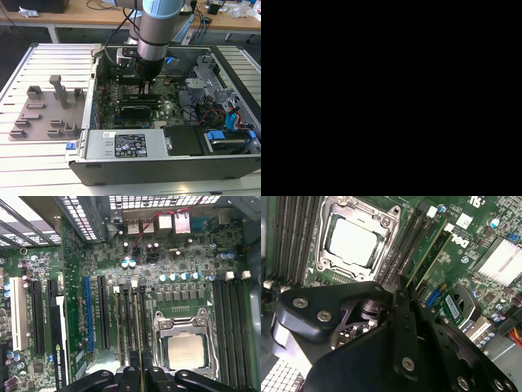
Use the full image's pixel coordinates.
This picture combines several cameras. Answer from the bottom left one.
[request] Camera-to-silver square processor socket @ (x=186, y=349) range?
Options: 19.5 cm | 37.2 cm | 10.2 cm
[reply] 19.5 cm
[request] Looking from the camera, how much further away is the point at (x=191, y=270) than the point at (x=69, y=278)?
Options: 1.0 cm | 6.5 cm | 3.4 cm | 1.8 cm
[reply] 6.5 cm
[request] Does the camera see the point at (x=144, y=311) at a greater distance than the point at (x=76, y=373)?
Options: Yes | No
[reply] Yes
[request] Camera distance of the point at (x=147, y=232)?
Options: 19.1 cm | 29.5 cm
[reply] 19.1 cm
